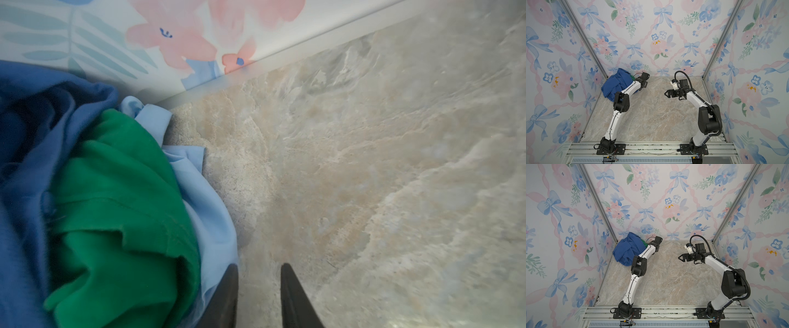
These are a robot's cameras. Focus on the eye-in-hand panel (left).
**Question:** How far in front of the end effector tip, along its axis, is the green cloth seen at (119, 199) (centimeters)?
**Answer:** Approx. 2.9 centimeters.

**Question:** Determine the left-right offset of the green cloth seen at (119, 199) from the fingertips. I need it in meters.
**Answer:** 0.081 meters left.

